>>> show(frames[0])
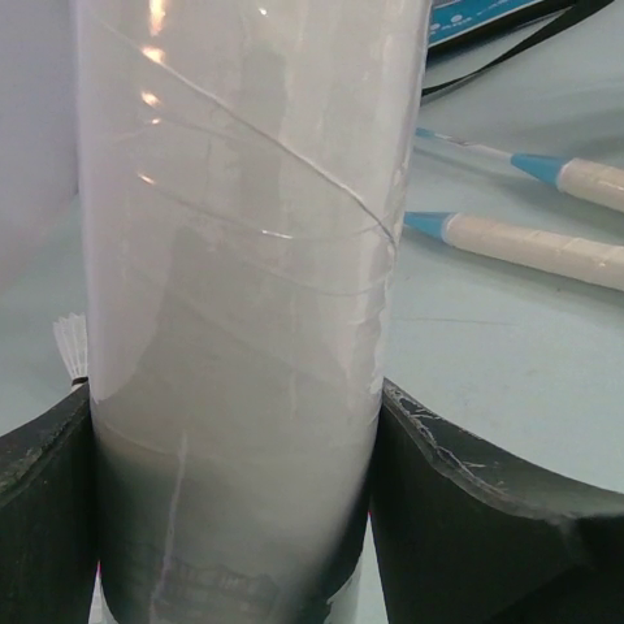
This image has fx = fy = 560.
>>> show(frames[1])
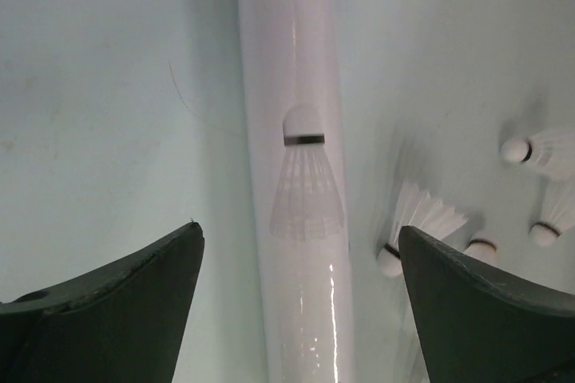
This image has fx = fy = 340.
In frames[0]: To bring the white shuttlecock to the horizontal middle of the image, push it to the right.
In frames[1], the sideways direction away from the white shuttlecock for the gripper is left.
